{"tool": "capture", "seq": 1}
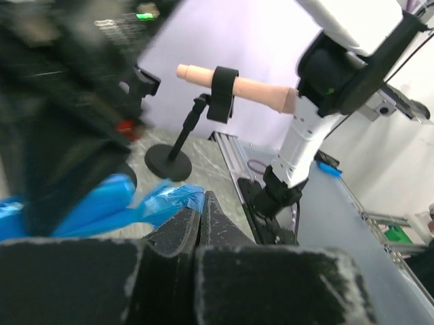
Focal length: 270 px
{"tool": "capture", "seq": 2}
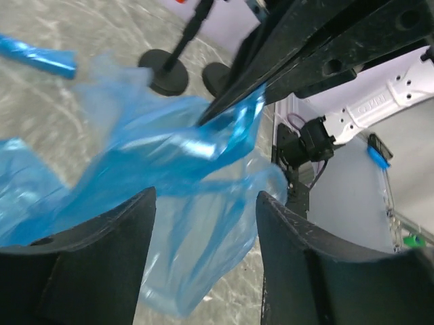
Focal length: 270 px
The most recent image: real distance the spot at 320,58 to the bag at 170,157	0.094 metres
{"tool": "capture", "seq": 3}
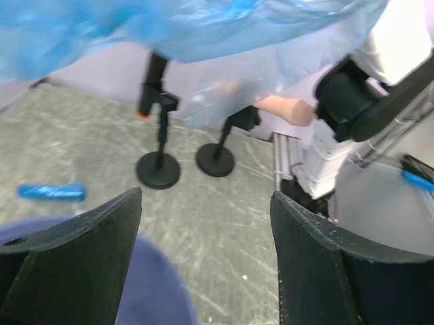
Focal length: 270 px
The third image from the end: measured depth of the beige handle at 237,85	0.464 metres
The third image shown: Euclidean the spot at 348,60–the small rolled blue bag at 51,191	0.575 metres
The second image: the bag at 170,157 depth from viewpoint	0.152 metres
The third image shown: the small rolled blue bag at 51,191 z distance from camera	0.534 metres
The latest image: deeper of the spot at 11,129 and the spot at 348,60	The spot at 11,129
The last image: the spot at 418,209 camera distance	0.796 metres
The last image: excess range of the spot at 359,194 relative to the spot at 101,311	0.675 metres
